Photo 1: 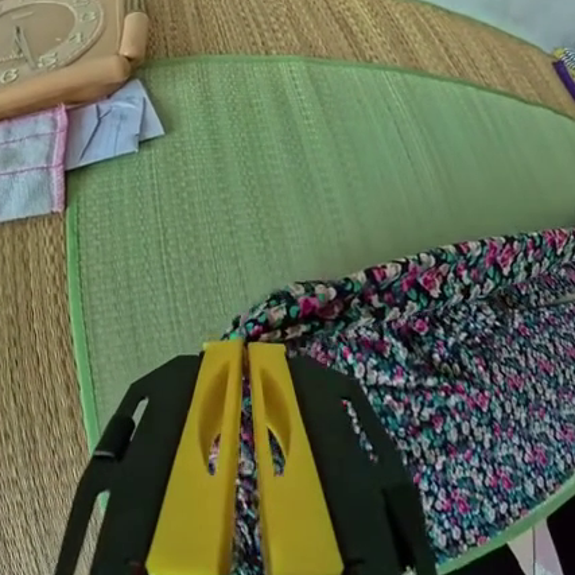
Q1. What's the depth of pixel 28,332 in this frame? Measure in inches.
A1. 13.9

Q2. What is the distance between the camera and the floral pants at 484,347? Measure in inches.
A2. 19.0

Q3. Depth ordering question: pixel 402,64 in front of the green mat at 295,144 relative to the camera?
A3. No.

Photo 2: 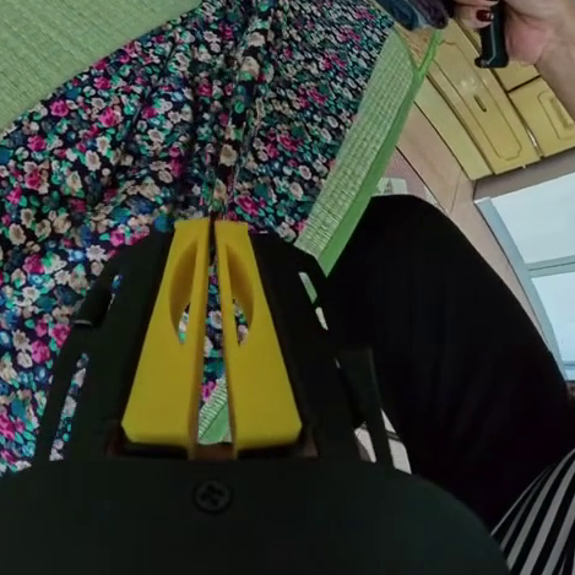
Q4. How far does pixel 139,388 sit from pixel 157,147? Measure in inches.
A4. 10.8

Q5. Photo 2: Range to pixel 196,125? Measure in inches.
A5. 11.8

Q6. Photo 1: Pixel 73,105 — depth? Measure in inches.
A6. 17.9

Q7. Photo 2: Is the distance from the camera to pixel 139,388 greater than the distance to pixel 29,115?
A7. No.

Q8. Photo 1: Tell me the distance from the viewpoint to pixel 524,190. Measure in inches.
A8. 25.0

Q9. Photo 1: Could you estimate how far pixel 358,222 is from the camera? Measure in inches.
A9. 19.7

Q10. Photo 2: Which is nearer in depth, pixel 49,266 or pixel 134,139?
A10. pixel 49,266

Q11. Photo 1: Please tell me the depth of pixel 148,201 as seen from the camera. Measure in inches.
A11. 17.3

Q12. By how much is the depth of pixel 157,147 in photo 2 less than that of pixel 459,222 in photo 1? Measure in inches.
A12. 10.6

